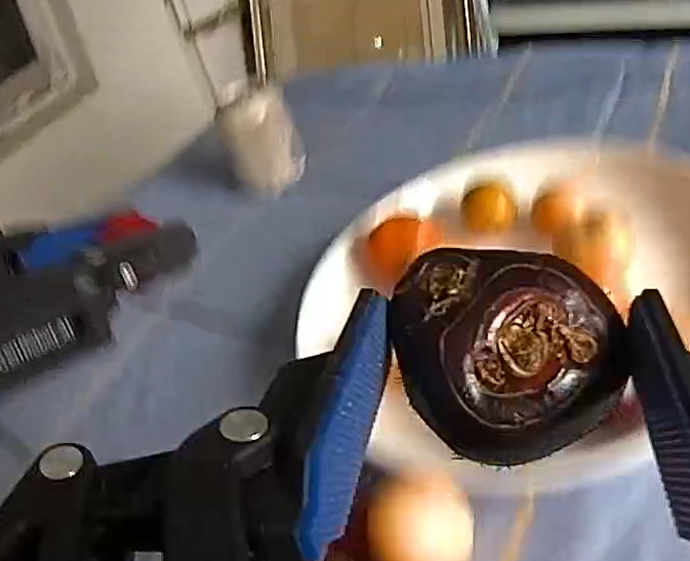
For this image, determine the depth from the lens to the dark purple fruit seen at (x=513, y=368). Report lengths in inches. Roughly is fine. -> 4 in or so.
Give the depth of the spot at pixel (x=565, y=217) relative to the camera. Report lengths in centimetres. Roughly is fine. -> 36 cm.
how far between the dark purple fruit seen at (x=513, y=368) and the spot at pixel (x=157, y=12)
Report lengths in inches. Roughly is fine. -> Approximately 64 in.
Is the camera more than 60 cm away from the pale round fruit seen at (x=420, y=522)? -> No
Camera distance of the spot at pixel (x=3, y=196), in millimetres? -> About 1262 mm.
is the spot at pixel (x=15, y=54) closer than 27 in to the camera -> No
